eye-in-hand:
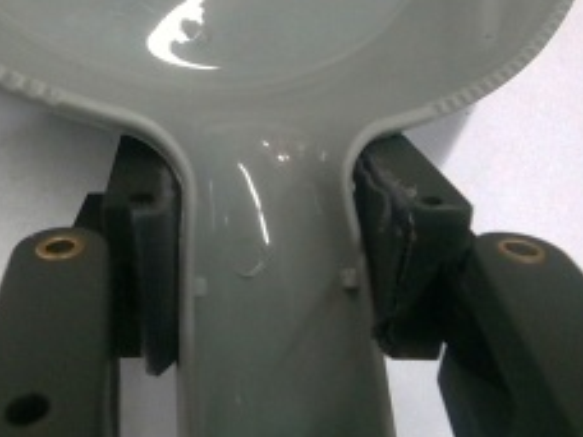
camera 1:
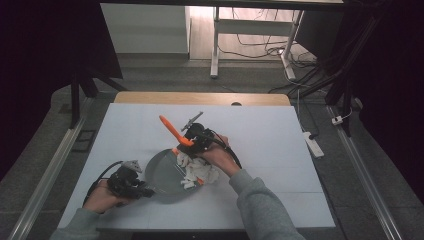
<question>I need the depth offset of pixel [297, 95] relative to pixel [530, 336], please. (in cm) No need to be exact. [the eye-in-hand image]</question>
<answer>Roughly 5 cm.</answer>
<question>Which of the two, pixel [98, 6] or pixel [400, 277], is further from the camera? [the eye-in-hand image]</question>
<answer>Pixel [98, 6].</answer>
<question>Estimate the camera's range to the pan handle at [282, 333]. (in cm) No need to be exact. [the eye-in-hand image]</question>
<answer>Roughly 9 cm.</answer>
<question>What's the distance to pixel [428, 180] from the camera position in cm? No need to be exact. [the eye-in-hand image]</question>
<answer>Roughly 9 cm.</answer>
